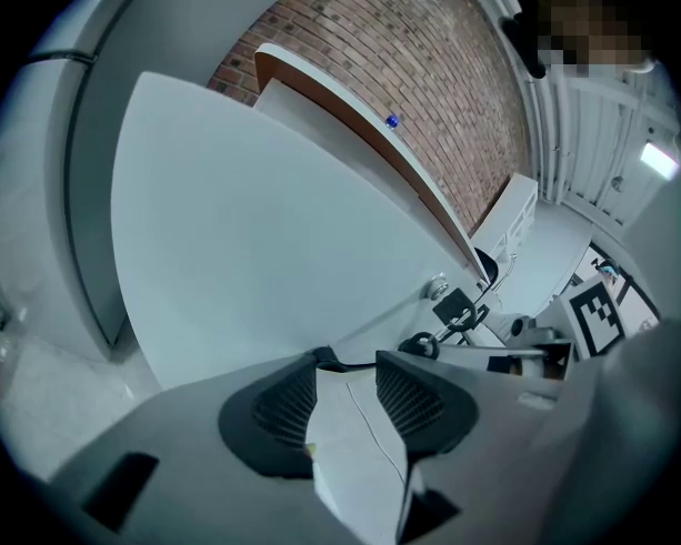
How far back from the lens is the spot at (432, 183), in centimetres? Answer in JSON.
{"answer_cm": 23}
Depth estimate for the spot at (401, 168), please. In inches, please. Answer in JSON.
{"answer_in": 9}
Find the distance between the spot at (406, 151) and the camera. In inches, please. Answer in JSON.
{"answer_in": 7}
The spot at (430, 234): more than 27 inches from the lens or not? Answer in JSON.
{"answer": false}
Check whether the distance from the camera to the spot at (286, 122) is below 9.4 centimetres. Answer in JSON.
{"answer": false}
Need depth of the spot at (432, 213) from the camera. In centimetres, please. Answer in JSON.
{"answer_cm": 36}
